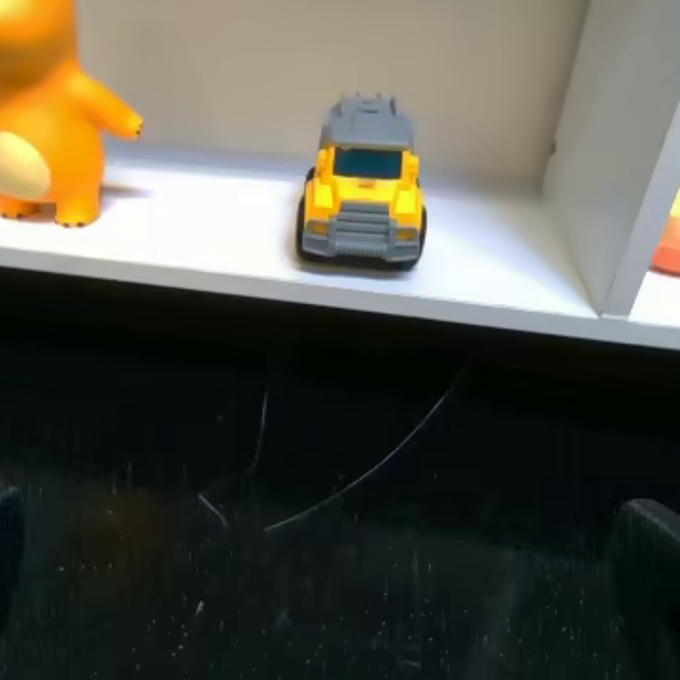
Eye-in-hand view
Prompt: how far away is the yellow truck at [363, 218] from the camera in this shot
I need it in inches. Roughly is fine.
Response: 11 inches

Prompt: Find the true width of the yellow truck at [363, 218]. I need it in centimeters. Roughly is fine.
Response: 5 centimeters

